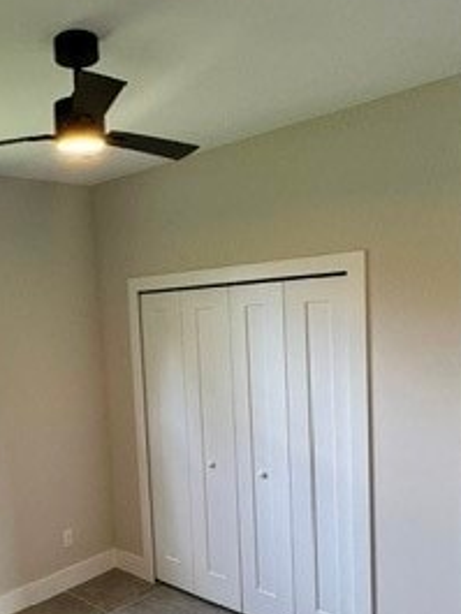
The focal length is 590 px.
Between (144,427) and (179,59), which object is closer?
(179,59)

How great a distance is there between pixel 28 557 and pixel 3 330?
1.41 meters

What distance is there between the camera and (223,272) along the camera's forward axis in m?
3.26

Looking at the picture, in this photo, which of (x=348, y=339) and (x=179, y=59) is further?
(x=348, y=339)

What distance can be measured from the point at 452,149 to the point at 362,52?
0.58 metres

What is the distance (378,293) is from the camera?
278 cm

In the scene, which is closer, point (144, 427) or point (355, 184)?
point (355, 184)

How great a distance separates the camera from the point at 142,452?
12.2 ft

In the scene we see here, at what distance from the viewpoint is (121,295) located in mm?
3766

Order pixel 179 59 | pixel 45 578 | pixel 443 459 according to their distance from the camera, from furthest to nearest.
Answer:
pixel 45 578
pixel 443 459
pixel 179 59

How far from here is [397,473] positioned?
2.73 metres

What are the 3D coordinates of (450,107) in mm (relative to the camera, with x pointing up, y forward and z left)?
(750, 2609, -815)

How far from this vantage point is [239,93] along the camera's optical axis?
2547 millimetres

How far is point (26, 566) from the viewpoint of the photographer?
10.9ft

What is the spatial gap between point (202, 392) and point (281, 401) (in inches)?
20.5

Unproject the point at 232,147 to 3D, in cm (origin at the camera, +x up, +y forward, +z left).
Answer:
(81, 326, 3)

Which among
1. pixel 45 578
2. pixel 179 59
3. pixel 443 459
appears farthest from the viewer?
pixel 45 578

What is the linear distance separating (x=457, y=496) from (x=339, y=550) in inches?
25.8

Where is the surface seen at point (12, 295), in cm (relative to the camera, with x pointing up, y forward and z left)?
(6, 339, 132)

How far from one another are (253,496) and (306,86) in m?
2.02

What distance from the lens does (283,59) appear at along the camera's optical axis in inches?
88.9

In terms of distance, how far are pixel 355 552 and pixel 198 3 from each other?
2375 millimetres

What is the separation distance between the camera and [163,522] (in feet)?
11.9
